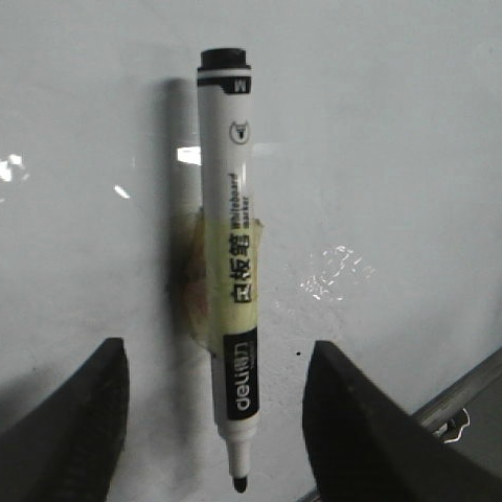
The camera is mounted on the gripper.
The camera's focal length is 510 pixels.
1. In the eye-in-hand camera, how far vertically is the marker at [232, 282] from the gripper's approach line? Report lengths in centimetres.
Up by 0.5 centimetres.
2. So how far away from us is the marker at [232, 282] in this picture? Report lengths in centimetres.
Approximately 14.9 centimetres.
